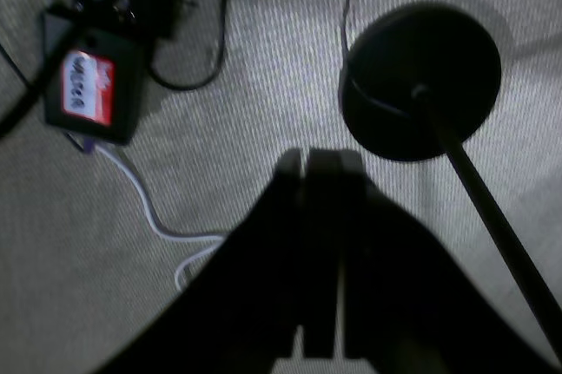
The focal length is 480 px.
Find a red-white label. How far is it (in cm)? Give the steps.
Position in the image: (86, 69)
Edges: (85, 118), (88, 54)
Span in the image = √((88 - 85)² + (118 - 54)²) = 64 px
Actual span ≈ 7.3 cm
Distance from the camera = focal length · actual span / span in the image = 480 · 7.3 / 64 = 54.8 cm
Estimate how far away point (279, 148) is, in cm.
71.0
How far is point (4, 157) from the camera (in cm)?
67.1
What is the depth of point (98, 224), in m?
0.77
